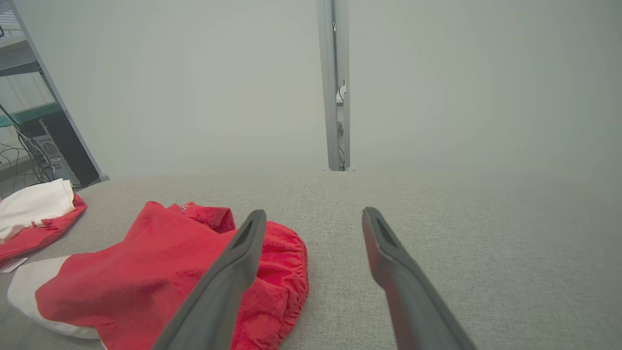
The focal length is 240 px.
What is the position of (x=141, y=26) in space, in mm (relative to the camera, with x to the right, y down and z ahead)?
(-489, -478, 663)

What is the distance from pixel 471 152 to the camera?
67.8 cm

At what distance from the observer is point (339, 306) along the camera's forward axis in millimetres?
215

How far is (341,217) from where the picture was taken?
1.064ft

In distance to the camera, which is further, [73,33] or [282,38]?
[73,33]

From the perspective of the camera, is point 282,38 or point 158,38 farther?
point 158,38

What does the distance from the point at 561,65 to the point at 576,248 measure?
0.545 meters

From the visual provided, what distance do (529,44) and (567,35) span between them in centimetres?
7.8

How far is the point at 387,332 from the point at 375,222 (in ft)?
0.489

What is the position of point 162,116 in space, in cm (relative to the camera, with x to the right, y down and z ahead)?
(-50.5, -26.0, 79.9)

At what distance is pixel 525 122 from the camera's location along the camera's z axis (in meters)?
0.610

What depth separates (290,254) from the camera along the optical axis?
21.4 centimetres

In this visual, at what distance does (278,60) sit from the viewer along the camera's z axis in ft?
2.131

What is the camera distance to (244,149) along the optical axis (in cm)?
80.8

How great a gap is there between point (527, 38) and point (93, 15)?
3.797ft

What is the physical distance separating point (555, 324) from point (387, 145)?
59.0 cm

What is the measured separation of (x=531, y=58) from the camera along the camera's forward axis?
0.538 m

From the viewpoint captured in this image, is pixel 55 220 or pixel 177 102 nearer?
pixel 55 220

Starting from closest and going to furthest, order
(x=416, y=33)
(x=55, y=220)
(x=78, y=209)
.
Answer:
(x=55, y=220) → (x=78, y=209) → (x=416, y=33)

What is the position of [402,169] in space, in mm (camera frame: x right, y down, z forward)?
(283, -75, 747)

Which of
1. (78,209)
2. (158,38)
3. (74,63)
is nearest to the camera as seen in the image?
(78,209)

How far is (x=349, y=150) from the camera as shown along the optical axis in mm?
752

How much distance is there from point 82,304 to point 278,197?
0.258m
